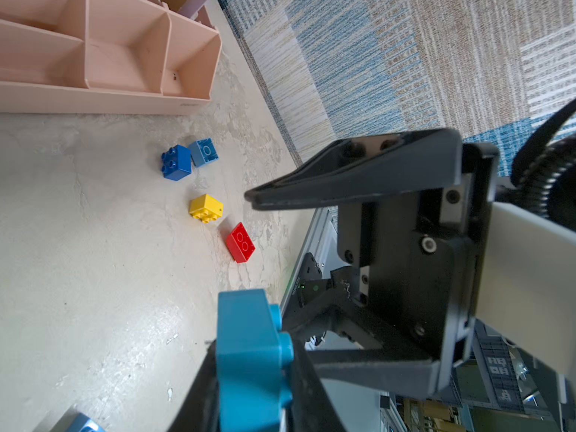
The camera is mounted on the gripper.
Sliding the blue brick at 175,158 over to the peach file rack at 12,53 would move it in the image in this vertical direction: up.
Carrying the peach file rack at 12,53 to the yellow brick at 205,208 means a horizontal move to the right in the frame.
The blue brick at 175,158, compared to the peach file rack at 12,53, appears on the right side in the image.
